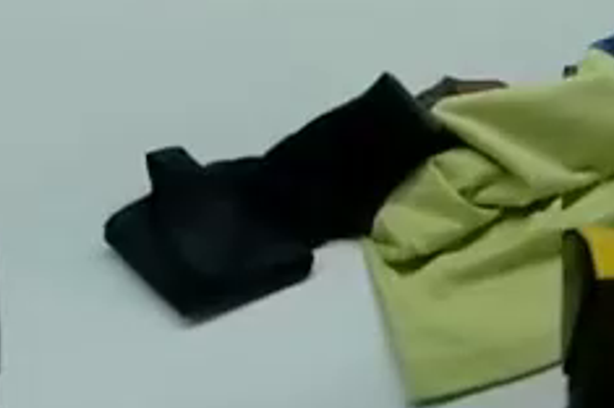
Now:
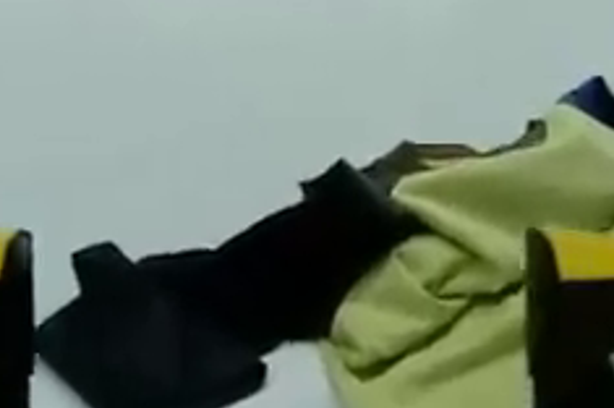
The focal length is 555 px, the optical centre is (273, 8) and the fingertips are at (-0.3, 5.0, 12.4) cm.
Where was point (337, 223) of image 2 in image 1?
[381, 131]
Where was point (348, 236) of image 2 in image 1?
[390, 145]
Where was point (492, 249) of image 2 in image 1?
[523, 166]
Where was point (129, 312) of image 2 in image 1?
[191, 208]
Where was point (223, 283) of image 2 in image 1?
[275, 181]
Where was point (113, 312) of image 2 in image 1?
[178, 207]
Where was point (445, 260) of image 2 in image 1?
[479, 172]
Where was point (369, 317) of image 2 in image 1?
[408, 217]
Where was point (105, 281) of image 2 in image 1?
[173, 180]
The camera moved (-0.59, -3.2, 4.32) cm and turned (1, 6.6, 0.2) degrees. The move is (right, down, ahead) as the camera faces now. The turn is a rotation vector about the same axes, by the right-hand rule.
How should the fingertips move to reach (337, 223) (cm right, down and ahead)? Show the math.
Match in image 1: (381, 131)
Lens distortion: too large to triangulate
Estimated depth ≈ 24.0 cm
Right of the camera ≈ 3.0 cm
Down from the camera ≈ 9.9 cm
Offset = (right, down, depth) - fingertips = (3.0, 9.9, 24.0) - (-0.3, 5.0, 12.4) = (3.3, 4.9, 11.6) cm
Between the fingers? no
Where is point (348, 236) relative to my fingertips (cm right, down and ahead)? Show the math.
Match in image 1: (390, 145)
Lens distortion: too large to triangulate
Estimated depth ≈ 24.3 cm
Right of the camera ≈ 3.5 cm
Down from the camera ≈ 10.7 cm
Offset = (right, down, depth) - fingertips = (3.5, 10.7, 24.3) - (-0.3, 5.0, 12.4) = (3.8, 5.7, 11.9) cm
Between the fingers? no
